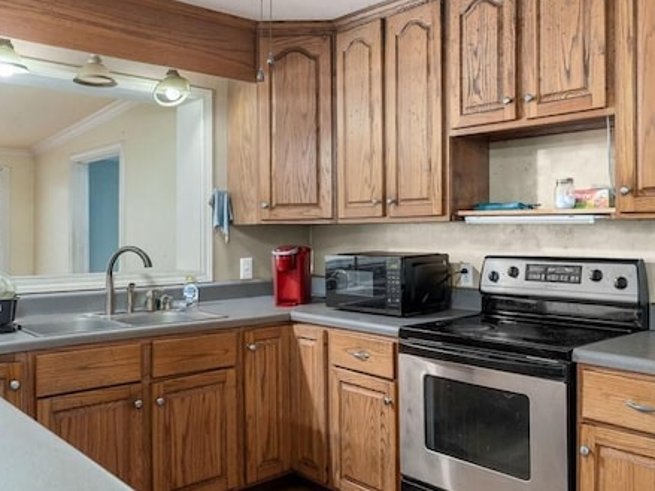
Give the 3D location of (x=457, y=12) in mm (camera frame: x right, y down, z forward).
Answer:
(537, -961, 2595)

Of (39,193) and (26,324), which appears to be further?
(39,193)

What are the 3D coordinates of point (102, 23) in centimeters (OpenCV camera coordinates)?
(-95, -94, 272)

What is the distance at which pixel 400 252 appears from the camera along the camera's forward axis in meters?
3.04

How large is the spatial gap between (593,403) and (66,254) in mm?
2496

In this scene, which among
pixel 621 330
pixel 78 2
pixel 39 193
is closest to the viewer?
pixel 621 330

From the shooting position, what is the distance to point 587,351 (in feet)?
6.19

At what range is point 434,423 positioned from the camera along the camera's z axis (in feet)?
7.53

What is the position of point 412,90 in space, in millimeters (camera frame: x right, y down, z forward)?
(375, -682, 2769)

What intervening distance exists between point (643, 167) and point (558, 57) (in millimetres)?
527

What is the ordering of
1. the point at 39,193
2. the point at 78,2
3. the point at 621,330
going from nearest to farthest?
the point at 621,330, the point at 78,2, the point at 39,193

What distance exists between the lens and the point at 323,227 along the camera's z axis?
12.0ft

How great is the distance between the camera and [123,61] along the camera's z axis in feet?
9.94

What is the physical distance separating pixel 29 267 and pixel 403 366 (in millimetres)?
1825

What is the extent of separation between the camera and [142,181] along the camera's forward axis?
11.6 feet

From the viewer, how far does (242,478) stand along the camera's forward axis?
2.78 meters

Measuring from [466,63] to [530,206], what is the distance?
25.3 inches

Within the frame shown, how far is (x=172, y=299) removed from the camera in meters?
3.21

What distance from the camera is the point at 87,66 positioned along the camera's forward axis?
114 inches

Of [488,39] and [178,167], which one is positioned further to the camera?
[178,167]

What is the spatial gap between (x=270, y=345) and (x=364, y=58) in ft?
4.61

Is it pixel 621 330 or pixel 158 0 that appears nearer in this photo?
pixel 621 330

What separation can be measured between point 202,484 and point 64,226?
1.48 metres
